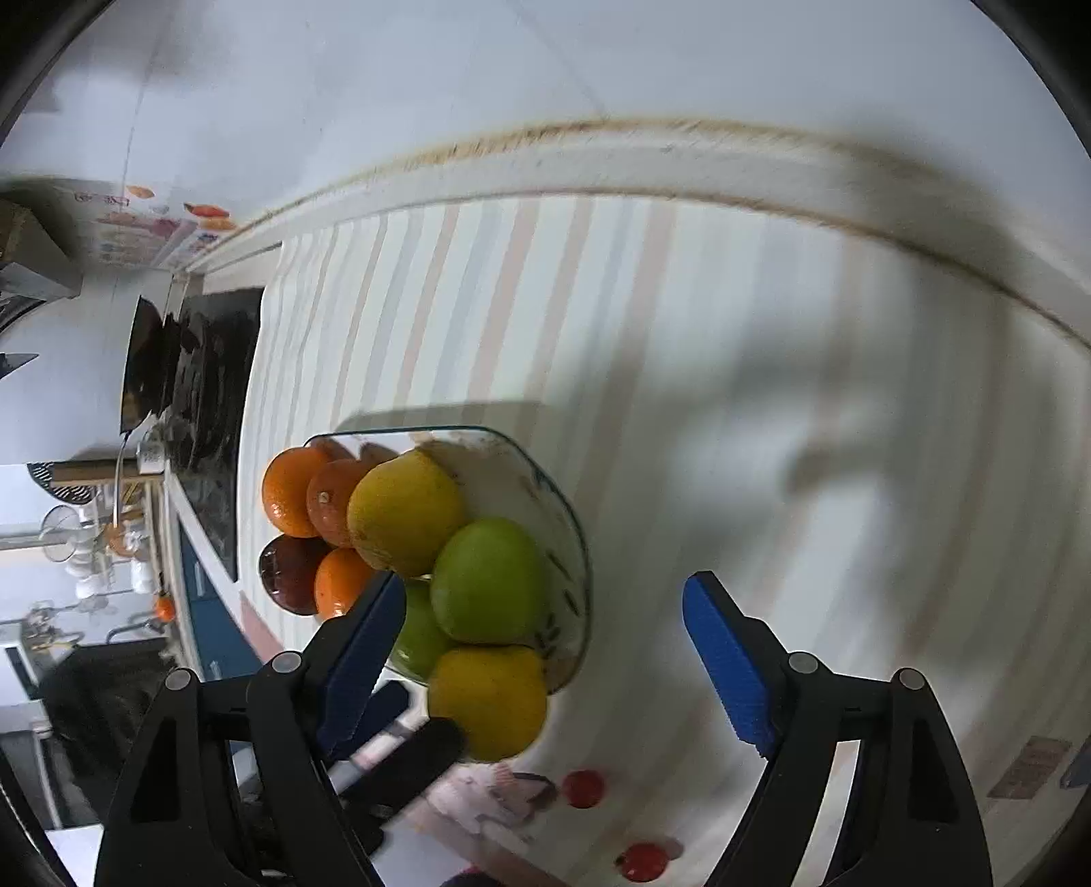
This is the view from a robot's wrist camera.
For my lab report, what is the width of the green apple at (490, 571)? Tell me briefly. Something like 50 millimeters.
Estimate how far from the lens the green apple at (490, 571) is. Tell me briefly. Approximately 171 millimeters.
